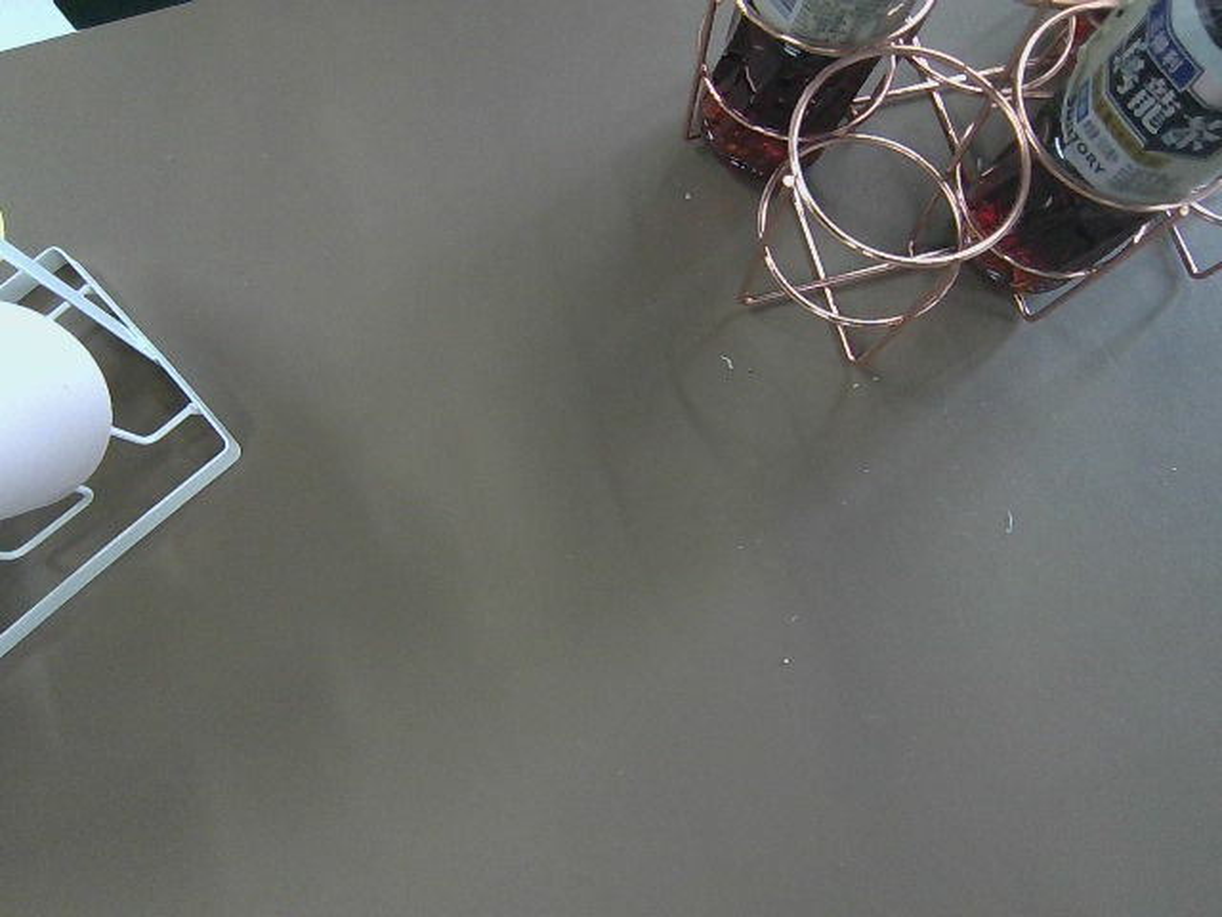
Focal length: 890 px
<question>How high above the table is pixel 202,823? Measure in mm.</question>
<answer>It's 0 mm up.</answer>
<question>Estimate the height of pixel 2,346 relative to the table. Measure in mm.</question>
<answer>Its height is 123 mm.</answer>
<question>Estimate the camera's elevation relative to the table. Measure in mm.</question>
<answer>The camera is at 394 mm.</answer>
